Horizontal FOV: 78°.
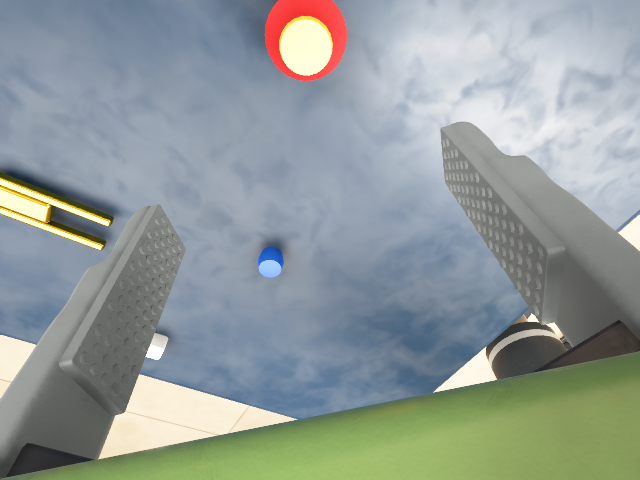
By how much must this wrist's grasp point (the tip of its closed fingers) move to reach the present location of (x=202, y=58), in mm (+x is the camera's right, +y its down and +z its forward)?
(-74, -107, 128)

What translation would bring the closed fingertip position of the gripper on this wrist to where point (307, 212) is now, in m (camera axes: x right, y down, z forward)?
(-0.005, -0.007, 0.200)

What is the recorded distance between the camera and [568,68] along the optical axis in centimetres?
28.3

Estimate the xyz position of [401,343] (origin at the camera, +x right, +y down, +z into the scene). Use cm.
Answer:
(9.1, 11.6, 44.5)

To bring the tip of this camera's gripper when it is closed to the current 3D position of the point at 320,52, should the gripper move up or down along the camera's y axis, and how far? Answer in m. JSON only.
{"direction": "up", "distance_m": 0.079}

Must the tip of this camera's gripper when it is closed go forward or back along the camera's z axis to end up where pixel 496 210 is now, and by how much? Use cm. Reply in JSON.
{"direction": "back", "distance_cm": 4.8}

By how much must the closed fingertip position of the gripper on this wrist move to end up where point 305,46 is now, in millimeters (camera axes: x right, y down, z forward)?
(-1, -81, 57)

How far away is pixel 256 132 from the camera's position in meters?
0.303

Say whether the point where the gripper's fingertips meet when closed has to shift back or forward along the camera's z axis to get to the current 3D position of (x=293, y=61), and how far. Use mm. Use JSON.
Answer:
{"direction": "forward", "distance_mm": 61}

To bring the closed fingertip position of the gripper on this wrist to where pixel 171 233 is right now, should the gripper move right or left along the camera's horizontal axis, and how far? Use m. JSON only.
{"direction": "left", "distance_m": 0.049}

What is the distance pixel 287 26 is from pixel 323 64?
25mm

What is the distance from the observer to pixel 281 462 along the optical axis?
0.145 feet

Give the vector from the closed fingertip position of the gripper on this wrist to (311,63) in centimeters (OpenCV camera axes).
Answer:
(0.2, -7.5, 6.2)

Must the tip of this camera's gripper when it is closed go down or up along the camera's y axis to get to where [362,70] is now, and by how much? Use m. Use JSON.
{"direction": "up", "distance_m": 0.102}

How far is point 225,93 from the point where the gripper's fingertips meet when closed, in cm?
17.8

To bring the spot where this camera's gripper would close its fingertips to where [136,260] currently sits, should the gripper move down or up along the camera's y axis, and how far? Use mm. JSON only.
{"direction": "down", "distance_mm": 24}

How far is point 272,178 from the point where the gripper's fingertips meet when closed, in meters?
0.186

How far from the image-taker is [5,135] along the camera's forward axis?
299 millimetres

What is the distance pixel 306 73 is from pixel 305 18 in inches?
1.00

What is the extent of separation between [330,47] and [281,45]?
0.025m
